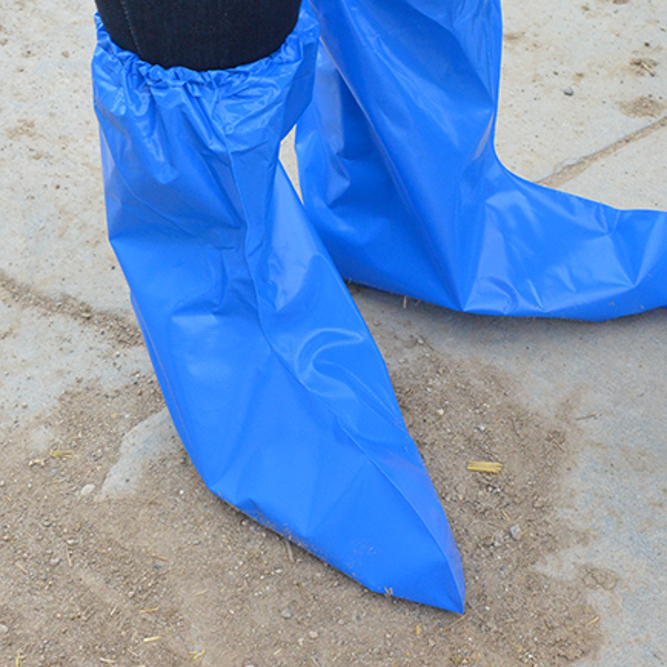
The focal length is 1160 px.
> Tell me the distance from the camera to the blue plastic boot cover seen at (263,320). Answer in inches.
28 inches
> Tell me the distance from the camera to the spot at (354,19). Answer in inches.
29 inches
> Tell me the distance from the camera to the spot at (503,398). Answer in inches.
32 inches
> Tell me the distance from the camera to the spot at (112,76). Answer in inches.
26 inches
